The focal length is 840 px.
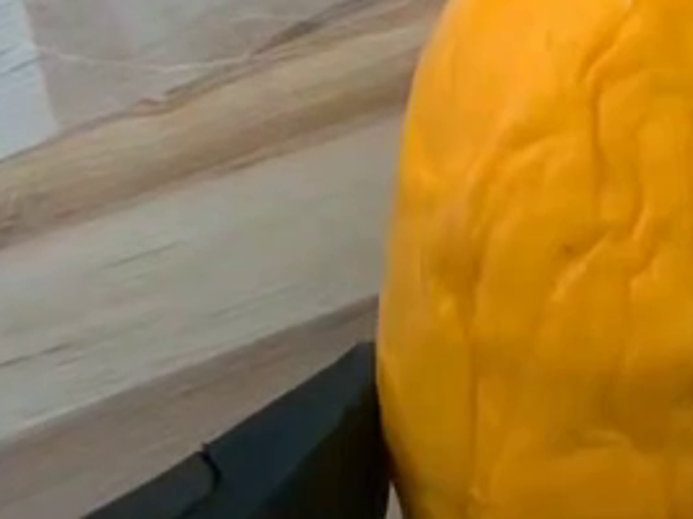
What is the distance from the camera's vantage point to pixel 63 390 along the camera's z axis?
14.7cm

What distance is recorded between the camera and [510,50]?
0.078 m

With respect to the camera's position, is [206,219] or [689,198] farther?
[206,219]

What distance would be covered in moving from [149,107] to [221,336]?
40 millimetres

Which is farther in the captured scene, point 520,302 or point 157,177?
point 157,177

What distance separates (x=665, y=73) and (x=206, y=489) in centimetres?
5.4

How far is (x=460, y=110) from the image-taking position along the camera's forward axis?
8.0 cm

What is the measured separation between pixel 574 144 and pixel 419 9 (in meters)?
0.067

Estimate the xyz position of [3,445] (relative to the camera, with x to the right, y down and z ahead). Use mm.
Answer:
(-54, 30, 149)

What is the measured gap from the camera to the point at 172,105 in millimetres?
145

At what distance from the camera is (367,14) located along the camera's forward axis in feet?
0.446

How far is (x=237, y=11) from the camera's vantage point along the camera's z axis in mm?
143

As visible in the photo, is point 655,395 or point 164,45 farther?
point 164,45

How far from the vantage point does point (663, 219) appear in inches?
2.81

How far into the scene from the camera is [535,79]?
0.076 meters

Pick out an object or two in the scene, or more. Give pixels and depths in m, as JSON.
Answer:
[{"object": "elongated yellow-orange fruit", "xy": [611, 281], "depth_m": 0.072}]

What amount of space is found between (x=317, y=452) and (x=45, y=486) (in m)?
0.083

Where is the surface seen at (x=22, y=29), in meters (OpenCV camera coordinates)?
(-0.054, -0.039, 0.154)
